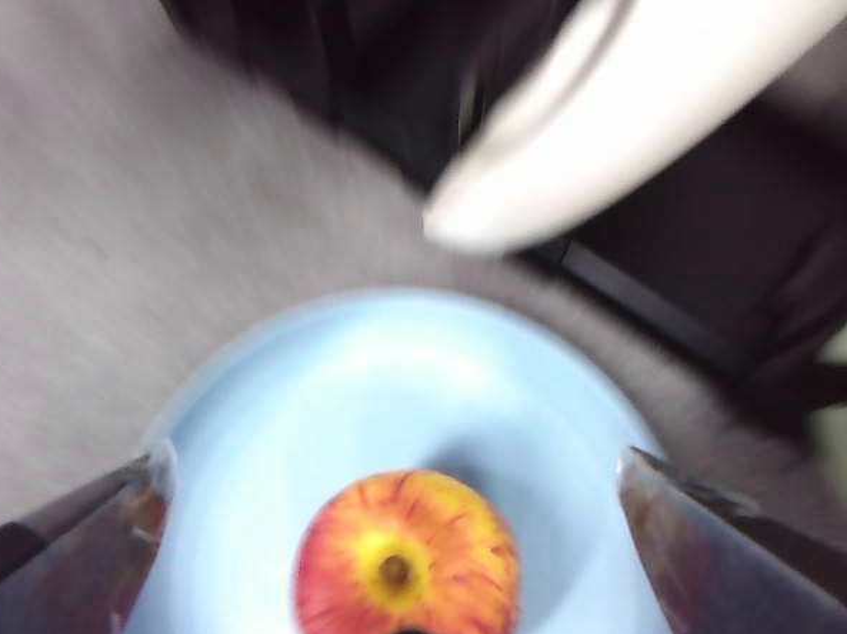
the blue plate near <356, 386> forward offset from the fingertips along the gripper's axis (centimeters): 11
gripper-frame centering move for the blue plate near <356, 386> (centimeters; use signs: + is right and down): -2, 4
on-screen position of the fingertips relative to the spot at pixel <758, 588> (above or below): above
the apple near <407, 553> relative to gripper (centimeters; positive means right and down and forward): 0, 4, 3
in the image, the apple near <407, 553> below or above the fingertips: below
